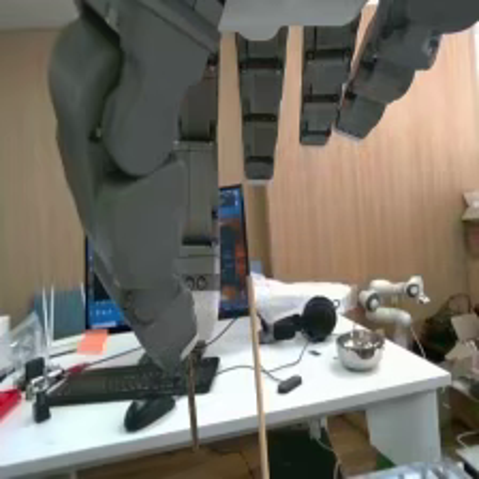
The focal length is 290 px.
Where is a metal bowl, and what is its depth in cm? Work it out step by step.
Position in the image: (360, 349)
Opposite edges: (338, 350), (381, 350)
Size in the image = 381 - 338 = 43 px
Actual size ≈ 9.6 cm
Distance = focal length × actual size / size in the image = 290 × 9.6 / 43 = 64.7 cm
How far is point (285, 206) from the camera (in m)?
2.50
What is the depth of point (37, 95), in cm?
255.8
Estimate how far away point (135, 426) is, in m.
0.57
